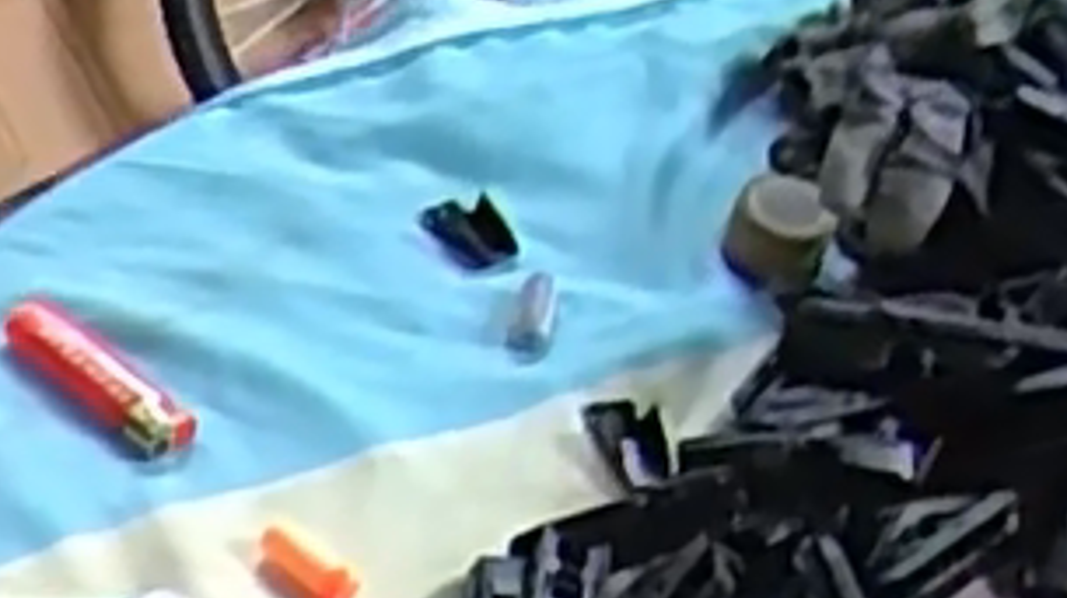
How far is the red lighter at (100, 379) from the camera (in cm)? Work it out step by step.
Edge pixels: (8, 311), (182, 451)
Physical size ≈ 7.5 cm
Size in the image = √((182 − 8)² + (451 − 311)²) = 223 px
Focal length ≈ 2080 px
Depth = focal length × physical size / size in the image = 2080 × 7.5 / 223 = 70.0 cm
